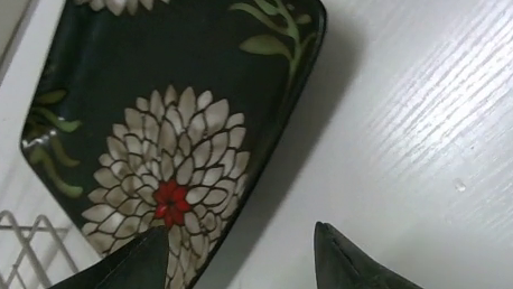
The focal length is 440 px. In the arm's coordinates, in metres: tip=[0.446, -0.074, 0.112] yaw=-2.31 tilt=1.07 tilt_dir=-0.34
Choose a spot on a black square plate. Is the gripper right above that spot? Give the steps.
Black square plate: at (165, 96)
Where the gripper would land: (342, 226)
Gap right in the picture ≈ -0.105 m
Gap up in the picture ≈ 0.076 m
Picture right, in the arm's axes = (cos(yaw), sin(yaw)) = (cos(-2.31), sin(-2.31)) = (-0.674, -0.739)
Picture up, in the arm's axes = (-sin(yaw), cos(yaw)) = (0.739, -0.674)
Move = gap right × picture right + gap up × picture up = -0.105 × (-0.674, -0.739) + 0.076 × (0.739, -0.674) = (0.127, 0.026) m
New position = tip + move = (0.446, -0.074) + (0.127, 0.026) = (0.573, -0.048) m
Length of the move = √(0.127² + 0.026²) = 0.130 m
Lined up (within 0.02 m)? 0.130 ≥ 0.02, so no
